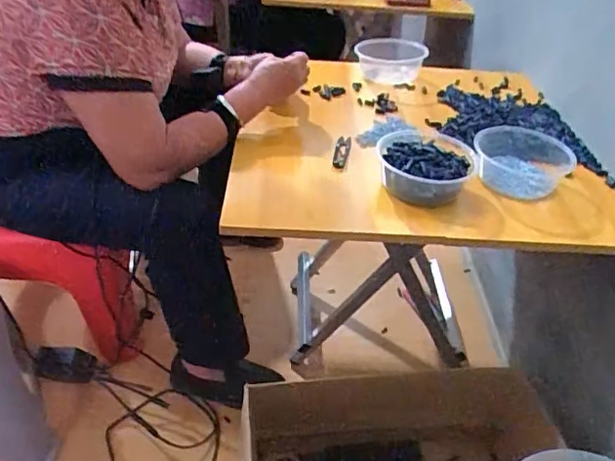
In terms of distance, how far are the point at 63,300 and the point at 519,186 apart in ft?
3.663

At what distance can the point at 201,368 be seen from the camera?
1098mm

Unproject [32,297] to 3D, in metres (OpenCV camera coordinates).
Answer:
(-0.689, 0.168, 1.393)

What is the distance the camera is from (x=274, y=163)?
0.935m

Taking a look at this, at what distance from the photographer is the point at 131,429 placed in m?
1.059

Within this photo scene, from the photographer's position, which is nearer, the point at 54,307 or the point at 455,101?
the point at 455,101

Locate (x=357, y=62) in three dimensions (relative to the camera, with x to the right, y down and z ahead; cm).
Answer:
(11.6, -39.0, 128.8)

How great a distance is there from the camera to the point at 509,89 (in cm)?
111.0

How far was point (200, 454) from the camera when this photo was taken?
3.349 ft

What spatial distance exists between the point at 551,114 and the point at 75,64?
2.630 feet

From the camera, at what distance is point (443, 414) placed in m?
0.997

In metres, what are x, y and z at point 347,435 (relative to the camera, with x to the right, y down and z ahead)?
(0.072, 0.373, 1.013)

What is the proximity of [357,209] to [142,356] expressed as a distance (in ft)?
1.775

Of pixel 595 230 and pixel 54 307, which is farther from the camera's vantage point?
pixel 54 307

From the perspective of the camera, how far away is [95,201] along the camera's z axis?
3.239 ft

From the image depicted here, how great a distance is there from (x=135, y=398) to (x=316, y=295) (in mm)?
522

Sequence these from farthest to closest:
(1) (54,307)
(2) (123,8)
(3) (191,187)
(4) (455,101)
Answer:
(1) (54,307), (4) (455,101), (3) (191,187), (2) (123,8)

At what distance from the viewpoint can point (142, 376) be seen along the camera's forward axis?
109.3 cm

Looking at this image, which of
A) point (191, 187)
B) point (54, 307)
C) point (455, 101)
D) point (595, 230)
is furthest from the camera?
point (54, 307)

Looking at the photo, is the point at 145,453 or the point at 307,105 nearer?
the point at 145,453

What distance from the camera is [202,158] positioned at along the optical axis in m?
0.938

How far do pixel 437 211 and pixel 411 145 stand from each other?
0.112 meters

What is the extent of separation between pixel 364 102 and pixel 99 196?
0.528 meters
